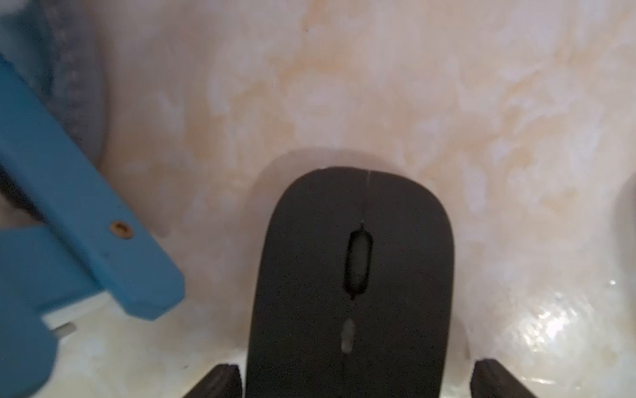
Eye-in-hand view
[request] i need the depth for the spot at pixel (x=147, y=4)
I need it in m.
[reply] 0.112 metres
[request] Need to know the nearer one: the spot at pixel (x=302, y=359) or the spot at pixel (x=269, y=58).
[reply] the spot at pixel (x=302, y=359)
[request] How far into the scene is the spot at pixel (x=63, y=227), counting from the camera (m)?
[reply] 0.081 metres
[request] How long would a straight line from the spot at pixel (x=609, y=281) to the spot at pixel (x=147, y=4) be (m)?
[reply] 0.180 metres
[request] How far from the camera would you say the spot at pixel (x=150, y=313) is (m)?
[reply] 0.086 metres
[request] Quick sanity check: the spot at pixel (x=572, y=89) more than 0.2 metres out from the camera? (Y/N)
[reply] N
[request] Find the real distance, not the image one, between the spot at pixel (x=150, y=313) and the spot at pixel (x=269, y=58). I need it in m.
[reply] 0.082 metres
